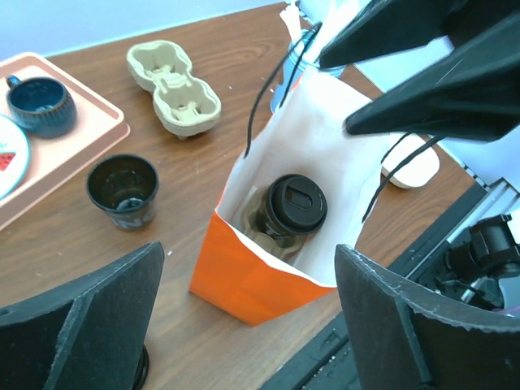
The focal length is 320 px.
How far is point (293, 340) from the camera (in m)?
0.461
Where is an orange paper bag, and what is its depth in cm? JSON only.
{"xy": [240, 278], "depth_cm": 31.3}
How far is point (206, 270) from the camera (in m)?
0.347
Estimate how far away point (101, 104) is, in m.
0.549
